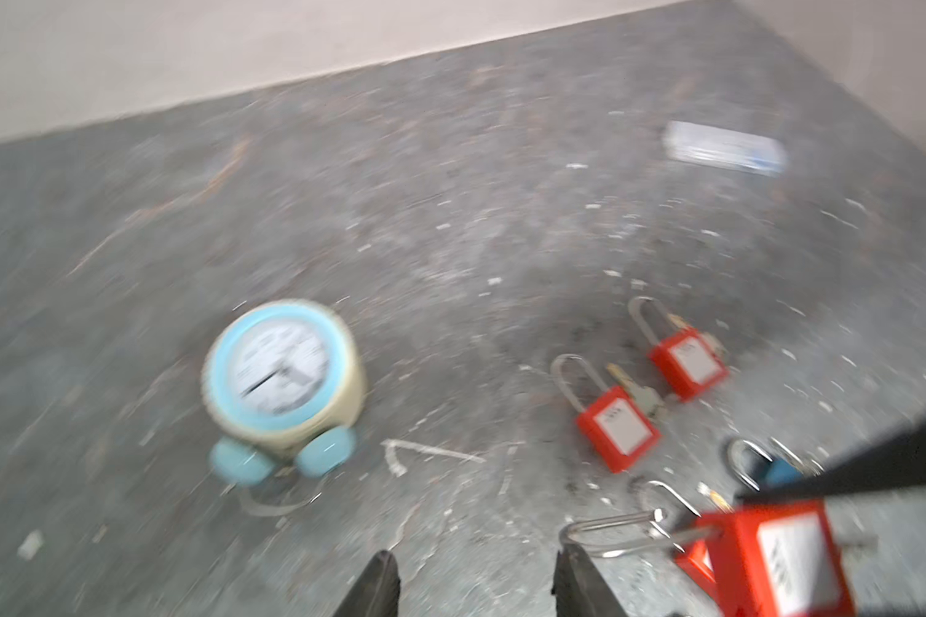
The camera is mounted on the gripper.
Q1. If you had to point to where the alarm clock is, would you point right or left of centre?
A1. left

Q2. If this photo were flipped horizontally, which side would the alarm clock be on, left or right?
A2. right

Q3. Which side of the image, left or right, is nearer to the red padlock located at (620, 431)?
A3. right

